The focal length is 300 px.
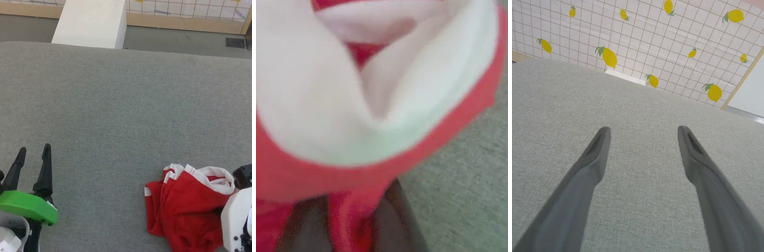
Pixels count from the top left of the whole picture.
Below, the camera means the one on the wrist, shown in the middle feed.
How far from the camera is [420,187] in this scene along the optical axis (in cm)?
10.1

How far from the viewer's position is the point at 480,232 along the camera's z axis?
10.0cm

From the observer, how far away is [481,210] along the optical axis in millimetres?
99

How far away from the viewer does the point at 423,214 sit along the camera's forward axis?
0.332 ft

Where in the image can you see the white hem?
[316,89]
